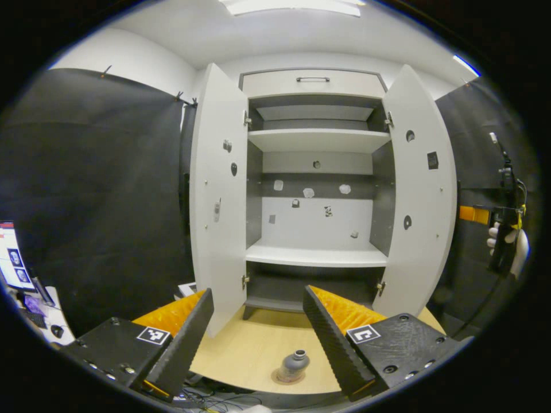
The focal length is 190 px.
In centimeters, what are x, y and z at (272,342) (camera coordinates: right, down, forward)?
(0.4, 50.7, 44.5)

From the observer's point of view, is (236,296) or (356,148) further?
(356,148)

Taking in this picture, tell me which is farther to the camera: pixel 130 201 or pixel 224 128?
pixel 130 201

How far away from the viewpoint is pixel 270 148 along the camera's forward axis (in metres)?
0.711

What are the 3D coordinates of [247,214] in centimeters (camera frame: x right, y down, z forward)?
(-8.9, 2.8, 58.1)

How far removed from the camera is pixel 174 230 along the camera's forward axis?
39.55 inches

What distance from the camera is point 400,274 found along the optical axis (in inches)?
14.20

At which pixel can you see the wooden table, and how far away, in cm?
(250, 344), 43.0 cm

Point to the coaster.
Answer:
[280,378]

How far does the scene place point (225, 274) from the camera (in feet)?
1.363

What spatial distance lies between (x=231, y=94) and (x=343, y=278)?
34.14 inches

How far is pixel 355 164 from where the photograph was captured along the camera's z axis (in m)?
0.718

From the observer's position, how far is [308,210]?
758mm

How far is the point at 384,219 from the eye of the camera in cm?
55.6

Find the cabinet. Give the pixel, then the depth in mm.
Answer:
(317, 189), 749 mm

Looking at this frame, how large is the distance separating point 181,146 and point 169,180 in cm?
27.9

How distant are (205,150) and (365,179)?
65.3 centimetres

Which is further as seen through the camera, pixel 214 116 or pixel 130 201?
pixel 130 201

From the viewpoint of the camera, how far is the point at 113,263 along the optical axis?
1.968ft

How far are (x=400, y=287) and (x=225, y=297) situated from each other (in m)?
0.451
